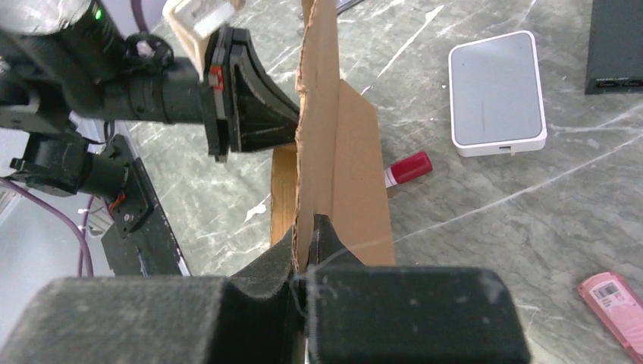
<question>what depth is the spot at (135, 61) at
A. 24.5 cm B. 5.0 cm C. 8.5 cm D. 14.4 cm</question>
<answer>A</answer>
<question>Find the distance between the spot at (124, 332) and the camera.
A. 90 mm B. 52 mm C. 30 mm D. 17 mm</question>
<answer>C</answer>
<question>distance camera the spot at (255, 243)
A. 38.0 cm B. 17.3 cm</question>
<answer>A</answer>
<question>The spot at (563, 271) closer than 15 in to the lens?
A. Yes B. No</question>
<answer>A</answer>
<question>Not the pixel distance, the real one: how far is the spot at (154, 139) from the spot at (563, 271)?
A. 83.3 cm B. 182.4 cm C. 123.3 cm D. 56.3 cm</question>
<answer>D</answer>
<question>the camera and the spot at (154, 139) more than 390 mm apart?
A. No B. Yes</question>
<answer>B</answer>
